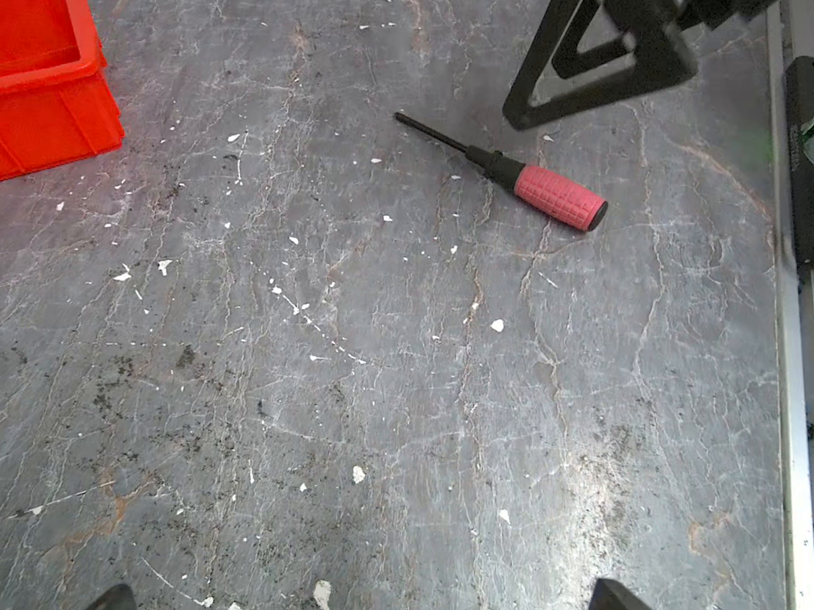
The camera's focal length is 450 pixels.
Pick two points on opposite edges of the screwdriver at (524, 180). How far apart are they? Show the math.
Actual size: about 16.6 cm
Endpoints: (394, 115), (601, 218)
Apparent size = sqrt((601 - 394)^2 + (218 - 115)^2) = 231 px
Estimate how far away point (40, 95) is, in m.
0.273
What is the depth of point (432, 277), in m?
0.280
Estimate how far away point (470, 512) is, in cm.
21.8
